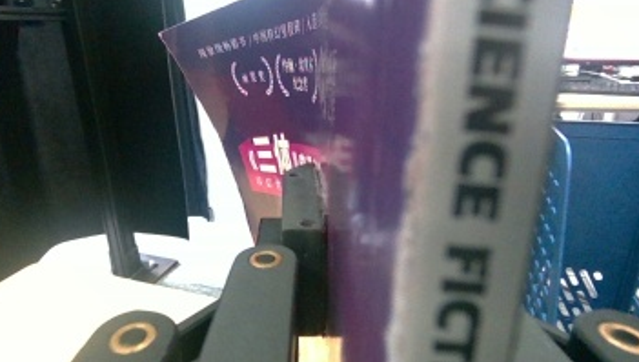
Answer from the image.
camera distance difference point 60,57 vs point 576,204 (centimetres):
98
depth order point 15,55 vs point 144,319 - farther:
point 15,55
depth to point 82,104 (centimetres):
138
